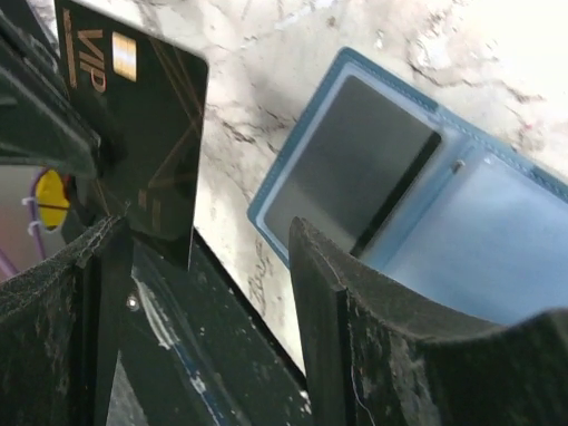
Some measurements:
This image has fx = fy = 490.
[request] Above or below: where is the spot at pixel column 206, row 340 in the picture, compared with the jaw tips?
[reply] below
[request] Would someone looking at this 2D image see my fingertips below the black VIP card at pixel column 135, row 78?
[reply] yes
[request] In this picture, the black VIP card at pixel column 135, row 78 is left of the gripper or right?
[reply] left
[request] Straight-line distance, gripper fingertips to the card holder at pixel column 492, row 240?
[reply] about 10.2 centimetres
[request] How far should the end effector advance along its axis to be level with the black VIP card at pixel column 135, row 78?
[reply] about 2.2 centimetres
